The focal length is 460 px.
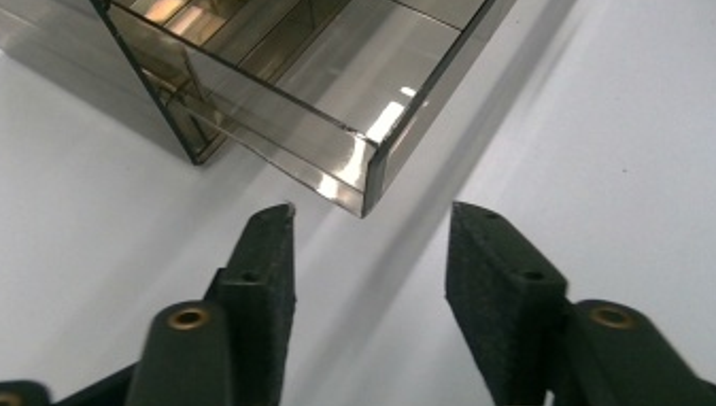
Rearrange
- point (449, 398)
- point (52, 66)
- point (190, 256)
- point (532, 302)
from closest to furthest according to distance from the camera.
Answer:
point (532, 302)
point (449, 398)
point (190, 256)
point (52, 66)

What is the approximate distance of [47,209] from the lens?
170 mm

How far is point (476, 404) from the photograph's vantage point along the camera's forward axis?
0.441ft

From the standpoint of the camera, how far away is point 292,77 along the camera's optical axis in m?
0.198

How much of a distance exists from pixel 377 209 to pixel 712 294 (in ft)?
0.352

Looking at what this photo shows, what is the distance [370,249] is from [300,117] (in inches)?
2.36

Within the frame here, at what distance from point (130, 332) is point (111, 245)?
3.5 cm

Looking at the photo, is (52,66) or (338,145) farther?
(52,66)

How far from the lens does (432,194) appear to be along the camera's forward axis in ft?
0.553

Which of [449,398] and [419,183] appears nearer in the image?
[449,398]

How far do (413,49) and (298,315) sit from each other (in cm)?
12.4

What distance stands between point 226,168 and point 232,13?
0.057m

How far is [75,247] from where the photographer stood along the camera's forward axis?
0.162 m

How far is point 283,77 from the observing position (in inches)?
7.80

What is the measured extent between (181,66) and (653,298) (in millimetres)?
163

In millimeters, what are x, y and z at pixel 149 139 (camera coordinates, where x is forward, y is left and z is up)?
(183, 85, 26)

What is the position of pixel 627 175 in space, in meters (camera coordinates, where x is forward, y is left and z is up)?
(0.170, -0.095, 0.010)

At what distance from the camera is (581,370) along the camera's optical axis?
6.4 centimetres

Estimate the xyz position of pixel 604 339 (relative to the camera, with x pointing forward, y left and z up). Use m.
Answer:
(0.064, -0.033, -0.018)

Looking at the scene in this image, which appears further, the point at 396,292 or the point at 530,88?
the point at 530,88

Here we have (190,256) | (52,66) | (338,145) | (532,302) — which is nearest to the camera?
(532,302)

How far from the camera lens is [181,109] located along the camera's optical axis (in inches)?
6.00

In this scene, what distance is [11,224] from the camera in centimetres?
16.8
